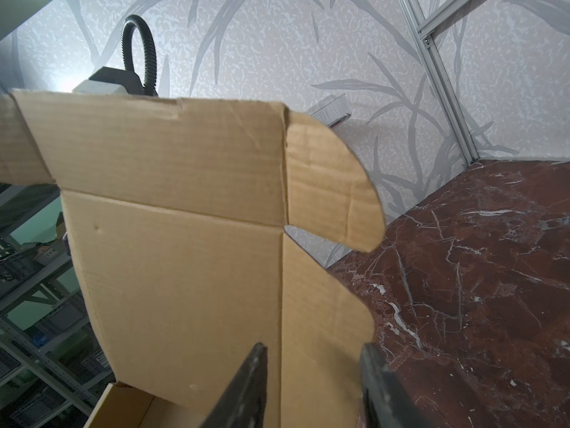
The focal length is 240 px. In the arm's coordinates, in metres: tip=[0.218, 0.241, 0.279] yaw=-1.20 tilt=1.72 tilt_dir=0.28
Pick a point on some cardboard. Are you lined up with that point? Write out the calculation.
Cardboard: at (185, 180)
Going straight down, the gripper lands: below the picture
Gap right in the picture ≈ -0.018 m
Gap up in the picture ≈ 0.037 m
Picture right, in the arm's axes = (cos(yaw), sin(yaw)) = (cos(-1.20), sin(-1.20)) = (0.362, -0.932)
Picture up, in the arm's axes = (-sin(yaw), cos(yaw)) = (0.932, 0.362)
Move = gap right · picture right + gap up · picture up = -0.018 · (0.362, -0.932) + 0.037 · (0.932, 0.362) = (0.028, 0.030) m
New position = tip + move = (0.218, 0.241) + (0.028, 0.030) = (0.246, 0.271) m
Length of the move = √(0.028² + 0.030²) = 0.041 m
Lined up (within 0.02 m)? 0.041 ≥ 0.02, so no
